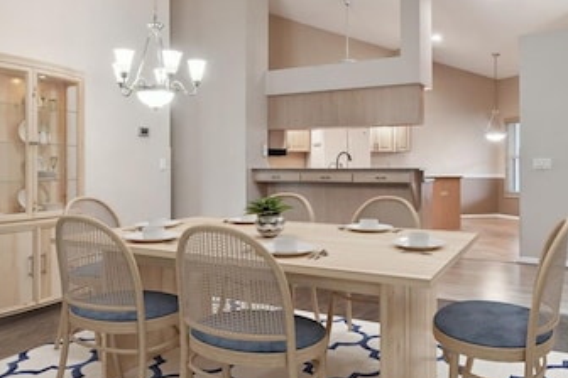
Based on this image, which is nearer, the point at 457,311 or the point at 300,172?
the point at 457,311

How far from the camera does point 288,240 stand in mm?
2230

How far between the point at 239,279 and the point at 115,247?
2.00 ft

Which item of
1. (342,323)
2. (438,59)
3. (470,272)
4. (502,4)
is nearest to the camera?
(342,323)

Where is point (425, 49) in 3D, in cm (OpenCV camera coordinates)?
(155, -156, 580)

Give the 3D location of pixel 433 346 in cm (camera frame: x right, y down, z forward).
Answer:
(78, 83, 283)

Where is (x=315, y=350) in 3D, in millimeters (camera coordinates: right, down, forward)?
(109, 588, 1941)

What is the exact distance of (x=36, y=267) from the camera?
3661 millimetres

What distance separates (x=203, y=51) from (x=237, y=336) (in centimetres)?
456

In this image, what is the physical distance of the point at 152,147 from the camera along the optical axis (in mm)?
5118

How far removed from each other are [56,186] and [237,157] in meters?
2.18

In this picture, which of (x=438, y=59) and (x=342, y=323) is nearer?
(x=342, y=323)

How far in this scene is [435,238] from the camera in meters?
2.53

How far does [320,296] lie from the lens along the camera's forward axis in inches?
173

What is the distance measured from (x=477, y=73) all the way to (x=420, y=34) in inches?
238

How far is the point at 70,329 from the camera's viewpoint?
238 centimetres

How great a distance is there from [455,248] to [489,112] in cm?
973

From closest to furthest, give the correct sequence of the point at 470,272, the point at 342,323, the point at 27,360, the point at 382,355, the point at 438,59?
the point at 382,355
the point at 27,360
the point at 342,323
the point at 470,272
the point at 438,59

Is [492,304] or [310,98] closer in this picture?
[492,304]

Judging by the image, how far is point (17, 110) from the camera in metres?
3.66

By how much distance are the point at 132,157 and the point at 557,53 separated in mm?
4508

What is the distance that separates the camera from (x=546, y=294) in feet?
6.37

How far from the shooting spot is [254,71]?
19.4 feet
